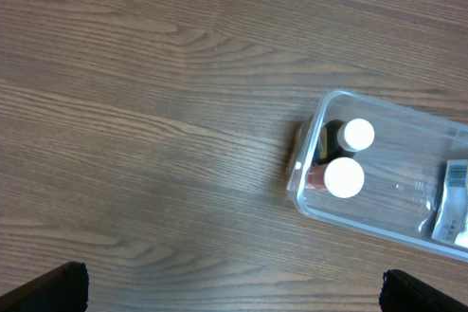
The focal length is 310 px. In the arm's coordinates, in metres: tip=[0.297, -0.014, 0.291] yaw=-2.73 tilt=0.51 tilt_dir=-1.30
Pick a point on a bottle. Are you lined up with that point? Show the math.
Bottle: at (344, 137)
Going straight down, the gripper lands at: (214, 209)
Offset right in the picture ≈ 0.119 m
Offset up in the picture ≈ 0.076 m
Picture right, in the arm's axes = (cos(yaw), sin(yaw)) = (cos(-2.73), sin(-2.73)) = (-0.916, -0.400)
Picture up, in the arm's axes = (-sin(yaw), cos(yaw)) = (0.400, -0.916)
Move = offset right × picture right + offset up × picture up = 0.119 × (-0.916, -0.400) + 0.076 × (0.400, -0.916) = (-0.079, -0.117) m
New position = tip + move = (0.297, -0.014) + (-0.079, -0.117) = (0.218, -0.131) m
Distance to move = √((-0.079)² + (-0.117)²) = 0.141 m
Lined up (within 0.02 m)? 0.141 ≥ 0.02, so no
